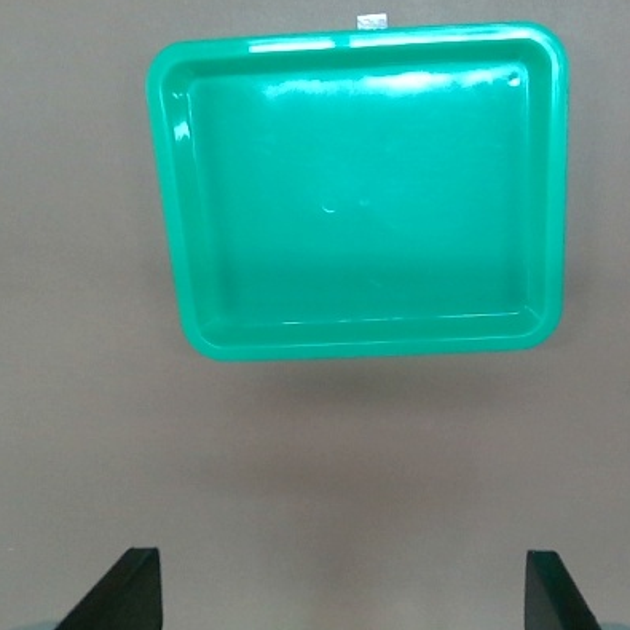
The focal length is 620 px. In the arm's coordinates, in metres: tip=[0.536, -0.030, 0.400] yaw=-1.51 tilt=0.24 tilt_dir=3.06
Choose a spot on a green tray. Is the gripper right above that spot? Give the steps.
Green tray: at (364, 181)
Going straight down, the gripper lands at: (387, 255)
Error right in the image ≈ -0.018 m
Error up in the image ≈ 0.065 m
Image right, in the arm's axes = (cos(yaw), sin(yaw)) = (cos(-1.51), sin(-1.51)) = (0.061, -0.998)
Image up, in the arm's axes = (-sin(yaw), cos(yaw)) = (0.998, 0.061)
Move = error right * image right + error up * image up = -0.018 * (0.061, -0.998) + 0.065 * (0.998, 0.061) = (0.064, 0.022) m
New position = tip + move = (0.536, -0.030) + (0.064, 0.022) = (0.600, -0.008) m
Distance to move = sqrt(0.064^2 + 0.022^2) = 0.068 m
Lined up (within 0.02 m)? 0.068 >= 0.02, so no
